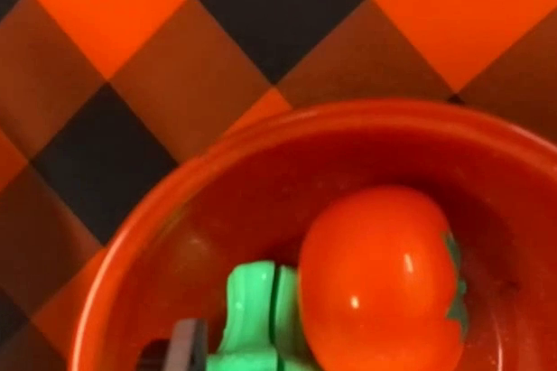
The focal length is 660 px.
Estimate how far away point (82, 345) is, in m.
0.18
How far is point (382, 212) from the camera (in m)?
0.18
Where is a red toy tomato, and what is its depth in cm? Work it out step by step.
Pixel: (377, 268)
Edges: (299, 300), (456, 288)
Size in pixels = sqrt((456 - 299)^2 + (300 - 288)^2) = 157 px
True size: about 4.3 cm
Depth = focal length * true size / size in pixels = 660 * 4.3 / 157 = 18.1 cm
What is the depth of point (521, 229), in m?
0.19
